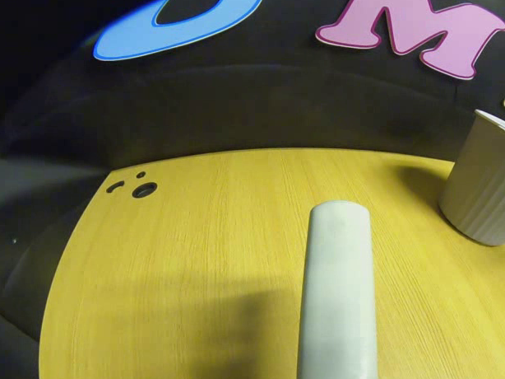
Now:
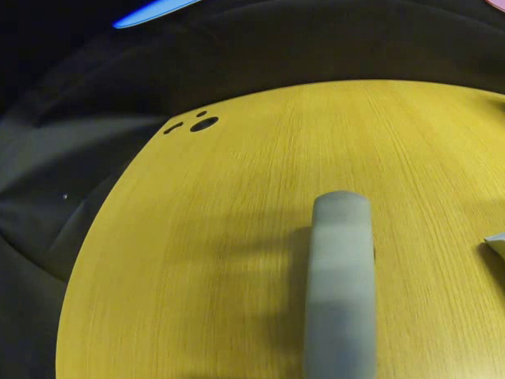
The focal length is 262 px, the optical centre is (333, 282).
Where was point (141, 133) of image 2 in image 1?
[85, 184]
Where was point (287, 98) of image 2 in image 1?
[217, 166]
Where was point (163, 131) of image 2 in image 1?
[106, 188]
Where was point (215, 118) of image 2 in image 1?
[154, 183]
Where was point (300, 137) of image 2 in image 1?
[230, 213]
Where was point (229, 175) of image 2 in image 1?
[177, 247]
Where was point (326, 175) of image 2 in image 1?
[253, 252]
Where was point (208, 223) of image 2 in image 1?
[166, 290]
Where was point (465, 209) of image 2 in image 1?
hidden
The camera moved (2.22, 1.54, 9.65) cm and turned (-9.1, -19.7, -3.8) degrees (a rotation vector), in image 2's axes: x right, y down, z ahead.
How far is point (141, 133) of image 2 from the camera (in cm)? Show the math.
Same point in image 1: (85, 184)
Lens distortion: too large to triangulate
Depth by eye ≈ 38.6 cm
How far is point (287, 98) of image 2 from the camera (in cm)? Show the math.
Same point in image 1: (217, 166)
Lens distortion: too large to triangulate
Depth by eye ≈ 33.7 cm
